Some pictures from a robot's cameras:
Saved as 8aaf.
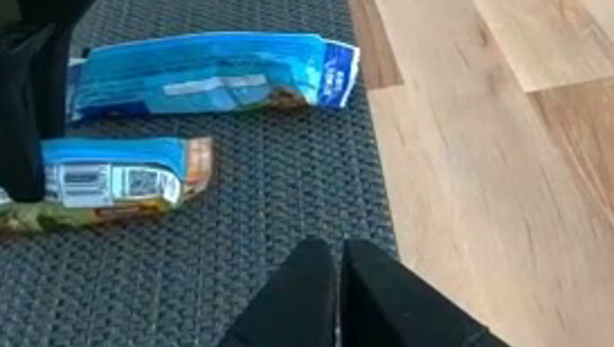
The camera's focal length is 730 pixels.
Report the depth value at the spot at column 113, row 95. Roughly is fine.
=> 308 mm
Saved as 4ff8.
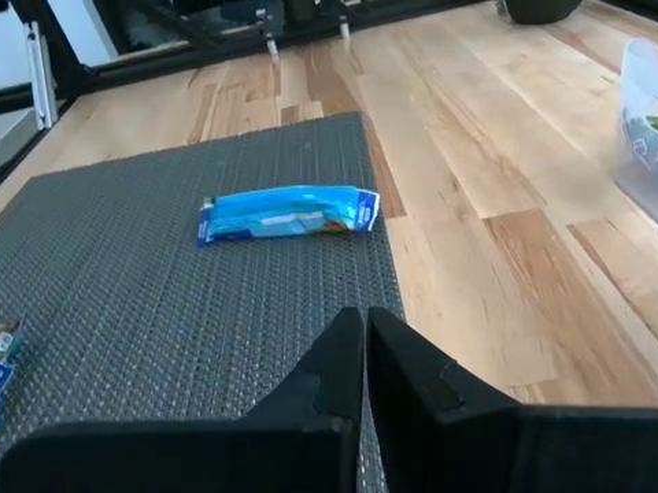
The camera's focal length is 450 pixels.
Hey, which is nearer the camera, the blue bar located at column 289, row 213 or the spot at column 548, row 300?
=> The spot at column 548, row 300
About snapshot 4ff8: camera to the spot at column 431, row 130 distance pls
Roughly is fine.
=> 391 mm
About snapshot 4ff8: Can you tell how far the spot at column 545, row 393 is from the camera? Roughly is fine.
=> 194 mm
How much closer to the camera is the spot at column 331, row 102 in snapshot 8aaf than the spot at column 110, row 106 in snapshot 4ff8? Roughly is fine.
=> 330 mm
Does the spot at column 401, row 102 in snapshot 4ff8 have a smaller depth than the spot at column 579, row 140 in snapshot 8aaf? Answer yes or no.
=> No
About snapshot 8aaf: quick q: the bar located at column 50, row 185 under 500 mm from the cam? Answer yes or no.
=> Yes
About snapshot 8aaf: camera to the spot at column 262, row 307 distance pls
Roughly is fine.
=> 81 mm
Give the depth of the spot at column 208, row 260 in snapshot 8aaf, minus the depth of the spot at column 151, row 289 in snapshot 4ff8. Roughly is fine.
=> -45 mm
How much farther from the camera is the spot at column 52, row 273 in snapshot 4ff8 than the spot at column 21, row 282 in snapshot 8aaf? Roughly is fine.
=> 78 mm
